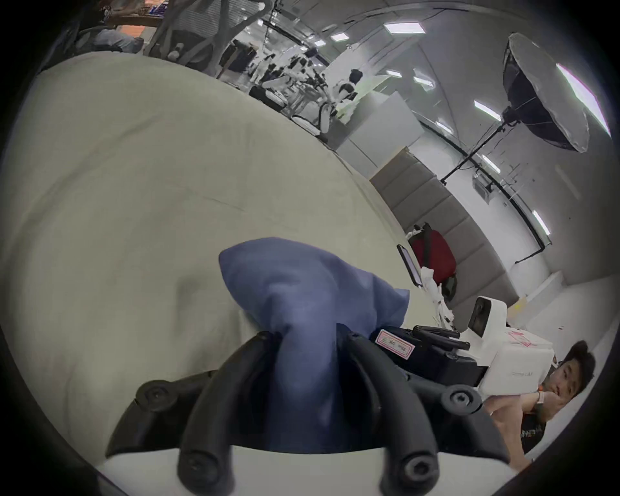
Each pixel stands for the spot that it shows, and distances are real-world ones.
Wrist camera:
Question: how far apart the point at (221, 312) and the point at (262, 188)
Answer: approx. 172 millimeters

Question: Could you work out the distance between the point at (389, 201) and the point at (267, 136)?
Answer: approx. 885 millimeters

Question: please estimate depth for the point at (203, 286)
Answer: approx. 107 millimeters

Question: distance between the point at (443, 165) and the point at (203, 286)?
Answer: approx. 7387 millimeters

